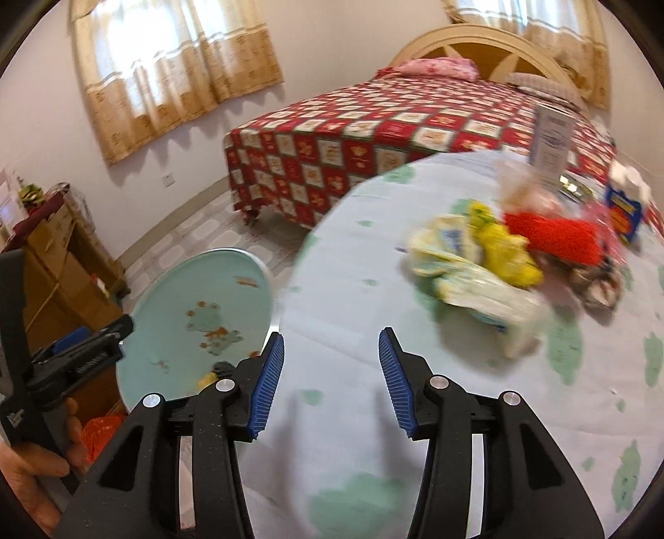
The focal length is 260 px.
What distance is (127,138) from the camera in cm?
109.8

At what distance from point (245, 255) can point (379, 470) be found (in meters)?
0.235

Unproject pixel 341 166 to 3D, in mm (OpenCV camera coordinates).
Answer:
(36, -297, 676)

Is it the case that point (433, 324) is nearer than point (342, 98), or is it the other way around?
point (433, 324)

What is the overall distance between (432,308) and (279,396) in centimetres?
12.7

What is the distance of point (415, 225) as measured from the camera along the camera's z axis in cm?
24.7

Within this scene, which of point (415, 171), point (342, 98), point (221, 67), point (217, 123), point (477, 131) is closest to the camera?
point (415, 171)

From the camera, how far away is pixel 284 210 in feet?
3.512

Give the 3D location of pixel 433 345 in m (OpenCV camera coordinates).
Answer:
(0.072, 0.050, 0.162)

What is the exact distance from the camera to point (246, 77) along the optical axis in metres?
1.513

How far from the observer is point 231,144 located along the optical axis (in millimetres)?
1010

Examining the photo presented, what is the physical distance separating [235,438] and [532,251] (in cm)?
24.4

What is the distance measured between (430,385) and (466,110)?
30.98 inches

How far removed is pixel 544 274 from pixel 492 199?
126 mm

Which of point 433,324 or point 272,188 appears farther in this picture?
point 272,188

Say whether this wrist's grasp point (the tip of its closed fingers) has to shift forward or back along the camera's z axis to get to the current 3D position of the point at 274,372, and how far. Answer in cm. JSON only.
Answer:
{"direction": "back", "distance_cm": 3.0}

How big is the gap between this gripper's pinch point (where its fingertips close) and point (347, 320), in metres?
0.058

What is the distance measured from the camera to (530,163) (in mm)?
240

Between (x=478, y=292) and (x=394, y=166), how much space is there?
49.6 cm

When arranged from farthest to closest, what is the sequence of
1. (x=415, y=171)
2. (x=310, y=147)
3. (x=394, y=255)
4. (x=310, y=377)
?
(x=310, y=147)
(x=415, y=171)
(x=394, y=255)
(x=310, y=377)

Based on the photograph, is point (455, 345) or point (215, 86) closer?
point (455, 345)

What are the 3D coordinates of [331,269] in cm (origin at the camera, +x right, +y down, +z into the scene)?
(0.2, -0.3, 22.4)

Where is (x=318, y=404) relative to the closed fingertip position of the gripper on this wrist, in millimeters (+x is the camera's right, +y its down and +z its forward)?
(-7, 45, 14)

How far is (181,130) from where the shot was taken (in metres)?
1.419

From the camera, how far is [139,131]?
3.753 ft

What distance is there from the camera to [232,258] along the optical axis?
0.288 m

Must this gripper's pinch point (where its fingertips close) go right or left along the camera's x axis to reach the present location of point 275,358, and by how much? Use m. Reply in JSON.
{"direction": "left", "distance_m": 0.024}
